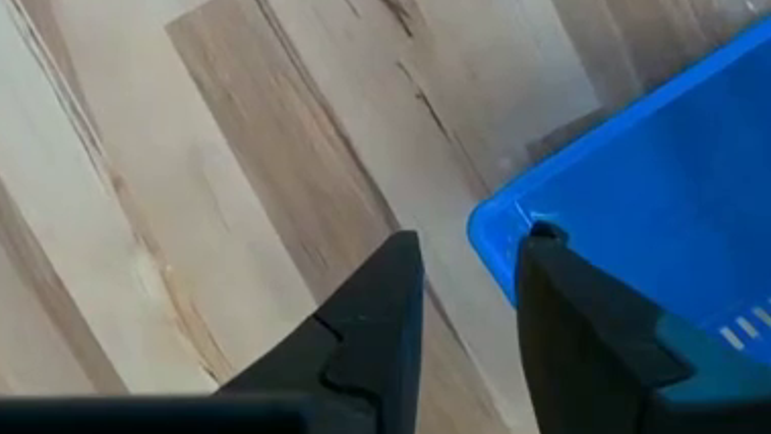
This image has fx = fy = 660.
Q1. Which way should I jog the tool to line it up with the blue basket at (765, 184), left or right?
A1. right

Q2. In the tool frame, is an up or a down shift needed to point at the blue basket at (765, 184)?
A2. down

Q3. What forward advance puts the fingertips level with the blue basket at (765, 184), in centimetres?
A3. ~13.0 cm

